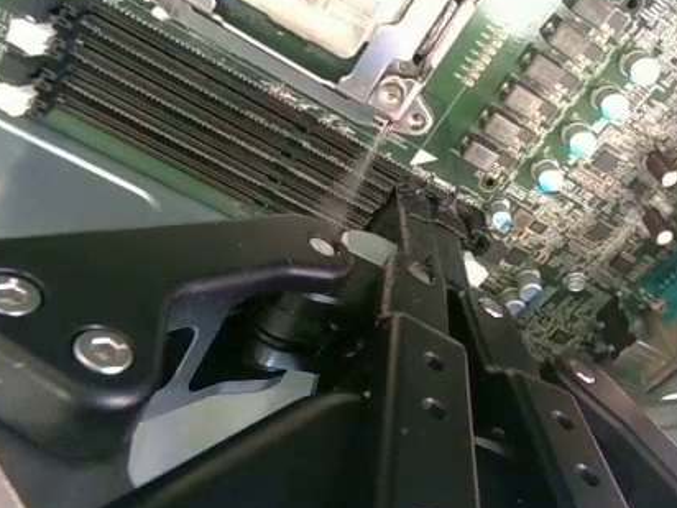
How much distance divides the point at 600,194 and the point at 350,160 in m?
0.08

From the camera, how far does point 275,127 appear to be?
20.4cm

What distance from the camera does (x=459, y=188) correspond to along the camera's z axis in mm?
213

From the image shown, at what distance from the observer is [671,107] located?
0.629ft

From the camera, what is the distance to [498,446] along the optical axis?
9.2 centimetres

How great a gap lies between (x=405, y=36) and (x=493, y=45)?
0.087 ft

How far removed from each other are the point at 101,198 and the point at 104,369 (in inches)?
5.97

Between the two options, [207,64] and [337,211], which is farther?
[337,211]

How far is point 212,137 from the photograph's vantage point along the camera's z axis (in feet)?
0.68

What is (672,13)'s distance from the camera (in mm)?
177

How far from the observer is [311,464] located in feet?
0.24

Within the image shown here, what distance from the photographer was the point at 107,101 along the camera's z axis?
20.2 cm

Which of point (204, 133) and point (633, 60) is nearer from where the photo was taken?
point (633, 60)

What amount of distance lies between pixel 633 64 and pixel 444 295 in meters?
0.11

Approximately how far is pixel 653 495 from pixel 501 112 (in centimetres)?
12.7

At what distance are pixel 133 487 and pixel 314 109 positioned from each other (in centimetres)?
14.9

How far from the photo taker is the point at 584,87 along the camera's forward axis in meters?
0.19

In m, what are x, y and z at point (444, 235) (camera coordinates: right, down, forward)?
(0.024, -0.004, 0.146)

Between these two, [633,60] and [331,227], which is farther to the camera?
[633,60]

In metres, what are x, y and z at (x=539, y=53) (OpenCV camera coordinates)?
(0.057, -0.057, 0.182)

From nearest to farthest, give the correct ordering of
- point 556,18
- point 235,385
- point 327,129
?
point 235,385 → point 556,18 → point 327,129

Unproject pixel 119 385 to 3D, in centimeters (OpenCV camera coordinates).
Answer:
(-2.3, 1.4, 6.8)

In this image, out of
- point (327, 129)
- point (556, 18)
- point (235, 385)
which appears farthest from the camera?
point (327, 129)
